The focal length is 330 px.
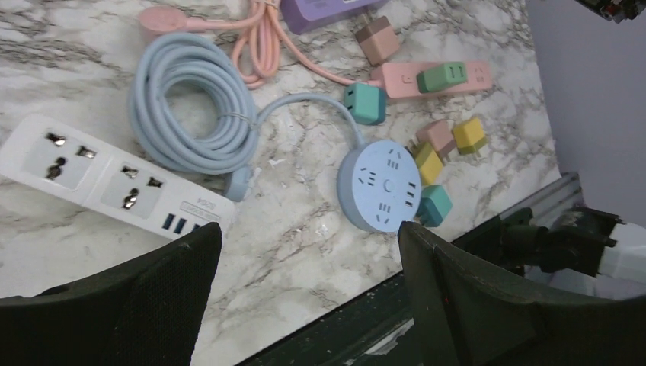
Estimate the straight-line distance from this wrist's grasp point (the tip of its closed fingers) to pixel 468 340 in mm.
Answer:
83

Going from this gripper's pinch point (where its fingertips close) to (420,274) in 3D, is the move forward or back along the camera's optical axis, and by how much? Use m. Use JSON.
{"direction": "back", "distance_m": 0.031}

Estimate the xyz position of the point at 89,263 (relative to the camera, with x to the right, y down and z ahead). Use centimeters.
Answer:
(-18.5, 6.0, 25.6)

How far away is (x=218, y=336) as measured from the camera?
0.997 ft

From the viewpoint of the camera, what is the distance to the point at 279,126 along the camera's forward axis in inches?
13.79

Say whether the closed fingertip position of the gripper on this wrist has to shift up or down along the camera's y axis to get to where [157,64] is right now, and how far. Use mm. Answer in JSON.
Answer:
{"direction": "up", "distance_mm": 106}

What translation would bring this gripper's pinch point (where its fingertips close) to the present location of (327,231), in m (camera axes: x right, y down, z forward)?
(0.008, 0.032, 0.224)

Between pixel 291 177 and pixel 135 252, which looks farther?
pixel 291 177

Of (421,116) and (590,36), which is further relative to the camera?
(590,36)

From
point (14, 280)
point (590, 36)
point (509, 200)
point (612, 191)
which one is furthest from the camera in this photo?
point (612, 191)

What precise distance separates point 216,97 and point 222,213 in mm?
103

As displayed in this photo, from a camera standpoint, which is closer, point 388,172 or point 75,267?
point 75,267

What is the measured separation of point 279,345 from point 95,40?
32.2 centimetres

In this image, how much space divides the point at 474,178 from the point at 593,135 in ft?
1.14

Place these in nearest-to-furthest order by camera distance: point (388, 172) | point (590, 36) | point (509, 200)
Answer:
point (388, 172) < point (509, 200) < point (590, 36)

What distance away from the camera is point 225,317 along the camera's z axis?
1.013 ft

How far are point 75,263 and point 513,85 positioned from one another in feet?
2.27

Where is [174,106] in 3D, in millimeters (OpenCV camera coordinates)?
(-136, -73, 296)

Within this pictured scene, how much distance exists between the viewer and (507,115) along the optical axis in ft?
1.94

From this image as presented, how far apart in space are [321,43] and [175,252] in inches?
13.44

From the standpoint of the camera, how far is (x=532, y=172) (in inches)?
24.66

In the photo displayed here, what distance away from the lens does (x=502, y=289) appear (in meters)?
0.07

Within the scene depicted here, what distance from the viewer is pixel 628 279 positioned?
40.6 cm

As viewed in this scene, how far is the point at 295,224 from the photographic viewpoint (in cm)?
35.3

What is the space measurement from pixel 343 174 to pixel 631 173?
0.63 metres

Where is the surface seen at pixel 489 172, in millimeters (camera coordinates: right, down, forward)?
(273, -24, 549)

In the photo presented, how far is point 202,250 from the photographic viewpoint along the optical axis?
0.408 ft
